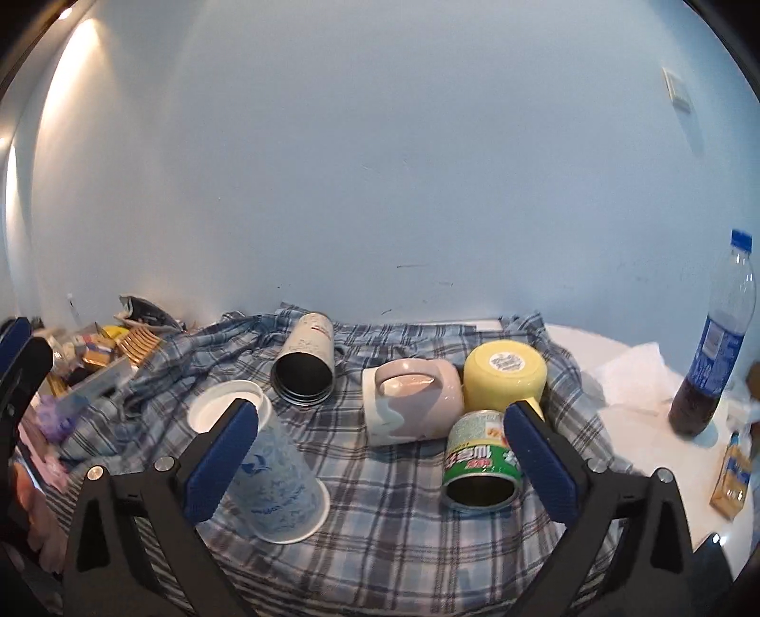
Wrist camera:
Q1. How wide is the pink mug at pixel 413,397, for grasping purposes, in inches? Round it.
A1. The true width of the pink mug at pixel 413,397 is 4 inches.

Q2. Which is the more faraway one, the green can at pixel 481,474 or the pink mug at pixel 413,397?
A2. Comparing the pink mug at pixel 413,397 and the green can at pixel 481,474, the more distant object is the pink mug.

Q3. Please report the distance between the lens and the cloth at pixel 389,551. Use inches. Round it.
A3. From where the picture was taken, the cloth at pixel 389,551 is about 7 inches away.

